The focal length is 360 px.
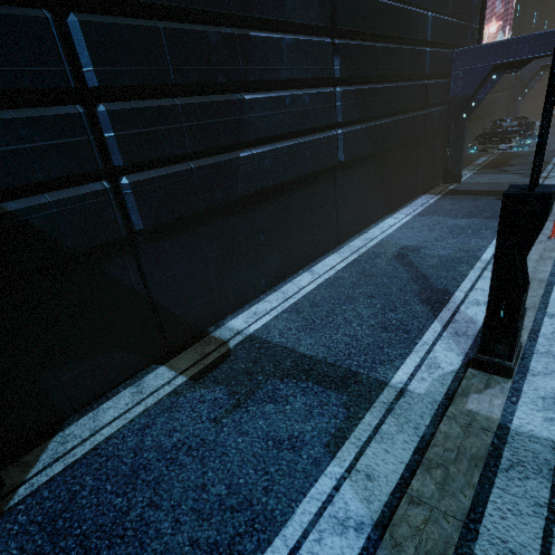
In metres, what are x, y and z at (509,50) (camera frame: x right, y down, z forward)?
(8.25, -7.97, 13.24)

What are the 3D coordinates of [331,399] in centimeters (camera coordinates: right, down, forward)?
(76, 173, 491)

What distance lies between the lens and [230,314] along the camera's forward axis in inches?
300

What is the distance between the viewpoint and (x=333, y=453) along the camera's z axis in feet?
13.4

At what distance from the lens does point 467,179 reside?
53.9 feet

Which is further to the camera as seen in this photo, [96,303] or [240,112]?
[240,112]

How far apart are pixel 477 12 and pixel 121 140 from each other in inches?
725

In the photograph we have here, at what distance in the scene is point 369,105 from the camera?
10.2m

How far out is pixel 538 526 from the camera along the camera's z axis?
3.06 metres

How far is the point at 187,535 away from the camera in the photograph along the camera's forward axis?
11.2ft

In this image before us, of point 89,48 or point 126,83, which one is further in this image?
point 126,83

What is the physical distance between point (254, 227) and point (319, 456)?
4.92 metres

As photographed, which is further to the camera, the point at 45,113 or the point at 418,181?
the point at 418,181

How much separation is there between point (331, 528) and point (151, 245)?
4.72m

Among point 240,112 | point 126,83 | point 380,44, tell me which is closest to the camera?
point 126,83

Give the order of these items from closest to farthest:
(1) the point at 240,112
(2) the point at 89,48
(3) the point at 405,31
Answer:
(2) the point at 89,48
(1) the point at 240,112
(3) the point at 405,31

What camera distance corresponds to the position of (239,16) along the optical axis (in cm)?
639

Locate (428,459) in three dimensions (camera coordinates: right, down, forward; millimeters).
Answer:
(1683, 2039, 3811)

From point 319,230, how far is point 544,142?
20.0ft

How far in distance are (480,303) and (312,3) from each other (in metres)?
6.87

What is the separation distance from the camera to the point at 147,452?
4.47 m

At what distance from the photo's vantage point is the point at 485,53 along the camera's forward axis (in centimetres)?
1368

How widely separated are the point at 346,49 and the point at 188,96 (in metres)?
4.88
